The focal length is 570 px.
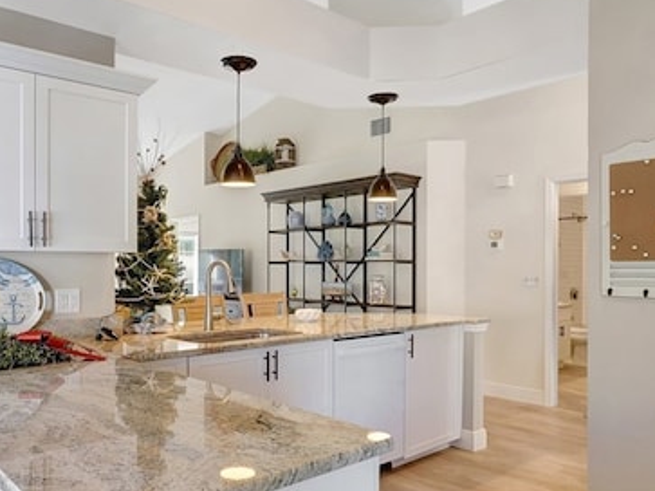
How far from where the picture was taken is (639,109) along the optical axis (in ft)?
9.01

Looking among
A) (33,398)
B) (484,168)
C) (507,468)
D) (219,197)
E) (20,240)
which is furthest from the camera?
(219,197)

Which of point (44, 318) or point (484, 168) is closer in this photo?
point (44, 318)

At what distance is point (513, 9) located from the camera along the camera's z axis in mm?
3520

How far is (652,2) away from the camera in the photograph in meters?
2.74

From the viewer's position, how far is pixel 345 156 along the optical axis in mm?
6920

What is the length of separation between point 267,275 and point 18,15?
16.9ft

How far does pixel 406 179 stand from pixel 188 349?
3.88 m

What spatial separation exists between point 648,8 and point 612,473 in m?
2.10

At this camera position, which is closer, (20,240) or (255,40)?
(20,240)

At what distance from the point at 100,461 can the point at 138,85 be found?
6.89 feet

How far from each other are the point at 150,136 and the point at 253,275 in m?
3.14

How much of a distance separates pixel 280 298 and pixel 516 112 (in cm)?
295

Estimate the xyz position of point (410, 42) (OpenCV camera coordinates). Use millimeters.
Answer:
(502, -1256, 3780)

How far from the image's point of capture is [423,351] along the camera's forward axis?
371 centimetres

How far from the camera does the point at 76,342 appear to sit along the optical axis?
266cm

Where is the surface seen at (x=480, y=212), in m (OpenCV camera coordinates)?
(1.55, -0.32, 6.09)

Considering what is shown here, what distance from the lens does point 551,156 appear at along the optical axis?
562 cm

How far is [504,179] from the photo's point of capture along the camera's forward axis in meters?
5.87

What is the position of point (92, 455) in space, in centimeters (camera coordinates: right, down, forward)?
(-45, 40, 102)

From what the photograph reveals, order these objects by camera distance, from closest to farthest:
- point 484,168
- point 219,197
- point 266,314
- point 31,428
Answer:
point 31,428, point 266,314, point 484,168, point 219,197

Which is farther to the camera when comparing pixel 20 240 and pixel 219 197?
pixel 219 197

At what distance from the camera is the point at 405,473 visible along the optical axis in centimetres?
355
